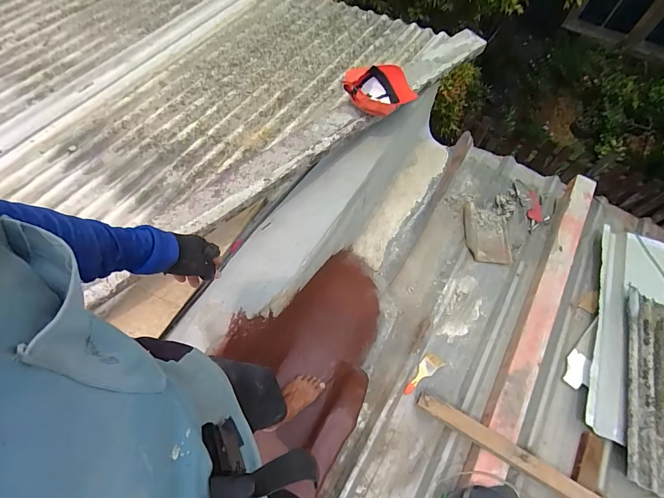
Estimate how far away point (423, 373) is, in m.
1.484
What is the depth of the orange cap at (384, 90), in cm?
122.9
